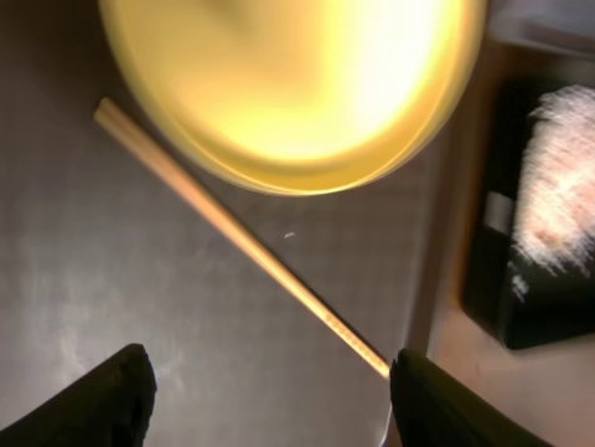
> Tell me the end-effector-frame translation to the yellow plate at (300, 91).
right by 0.6 in, then up by 1.6 in, then forward by 5.9 in
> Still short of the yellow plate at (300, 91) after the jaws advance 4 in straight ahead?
yes
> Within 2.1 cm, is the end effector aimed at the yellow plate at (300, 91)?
no
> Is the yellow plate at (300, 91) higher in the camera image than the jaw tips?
yes
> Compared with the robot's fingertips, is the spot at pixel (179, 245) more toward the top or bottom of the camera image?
top
